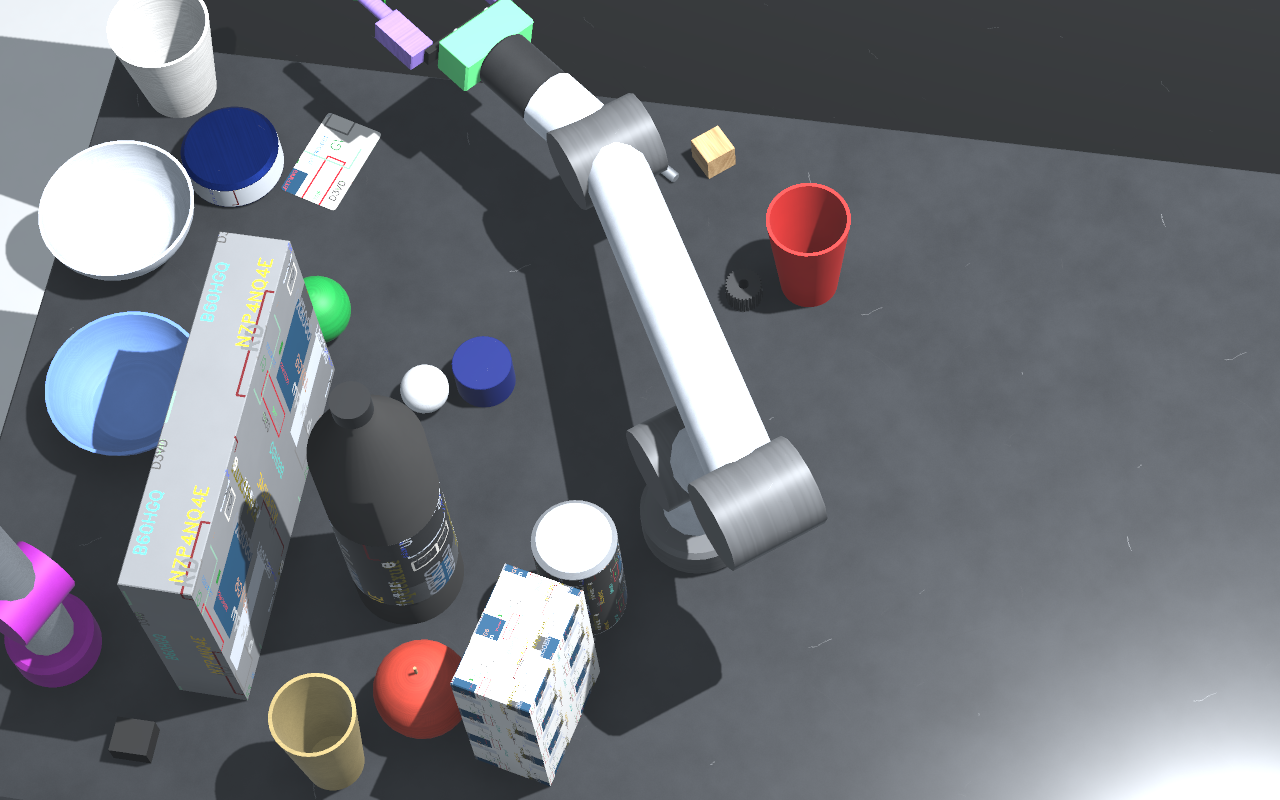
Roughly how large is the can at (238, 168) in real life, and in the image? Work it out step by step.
True span: about 8.9 cm
Edges: (212, 111), (253, 201)
Apparent span = sqrt((253 - 212)^2 + (201 - 111)^2) = 99 px
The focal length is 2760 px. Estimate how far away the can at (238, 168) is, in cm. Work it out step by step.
Distance = focal length * true span / apparent span = 2760 * 8.9 / 99 = 248.1 cm
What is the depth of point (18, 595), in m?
2.07
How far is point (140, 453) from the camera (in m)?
2.28
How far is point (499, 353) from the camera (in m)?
2.26
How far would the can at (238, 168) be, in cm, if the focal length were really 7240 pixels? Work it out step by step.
Distance = focal length * true span / apparent span = 7240 * 8.9 / 99 = 650.9 cm
